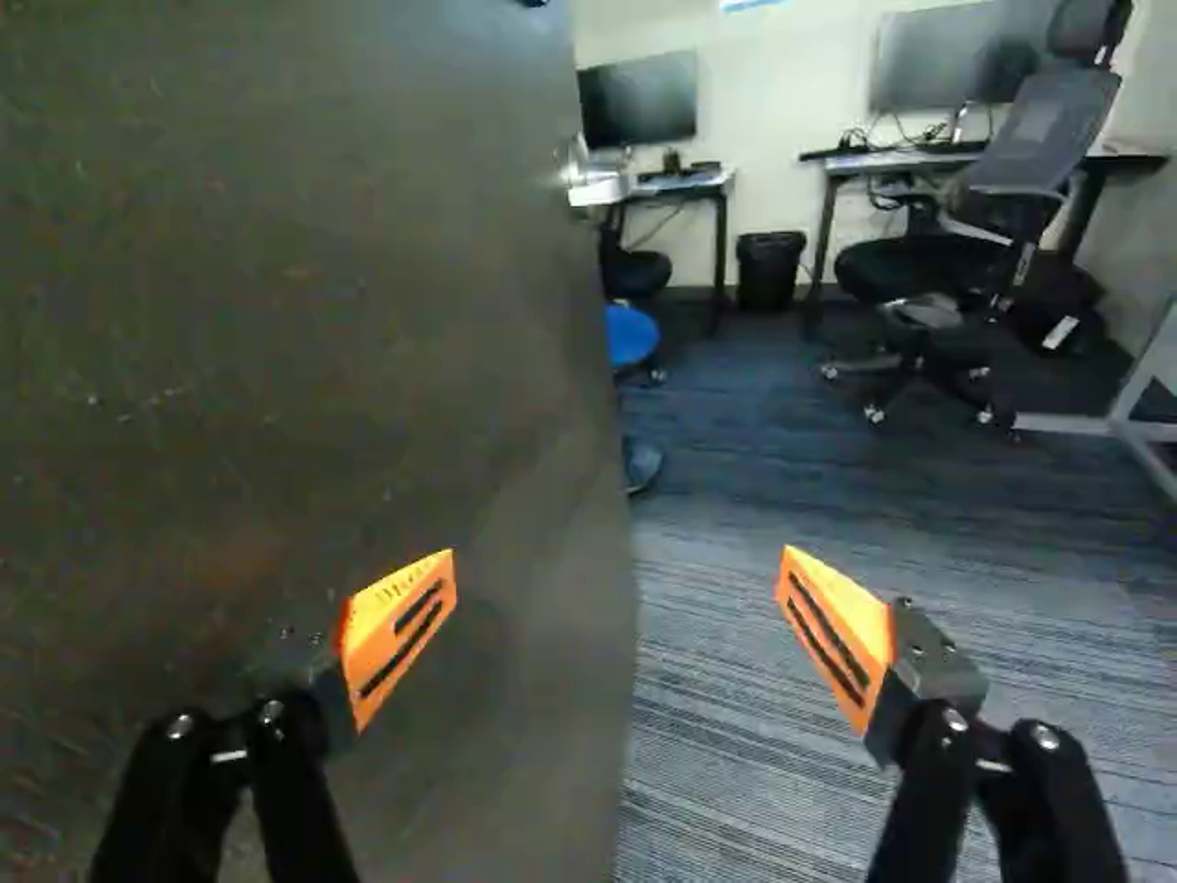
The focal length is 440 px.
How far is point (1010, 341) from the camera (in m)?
2.03
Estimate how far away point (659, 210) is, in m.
2.73
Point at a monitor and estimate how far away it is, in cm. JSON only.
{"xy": [635, 102], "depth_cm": 227.9}
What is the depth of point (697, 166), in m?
2.47
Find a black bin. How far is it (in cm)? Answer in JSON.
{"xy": [769, 256], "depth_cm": 245.1}
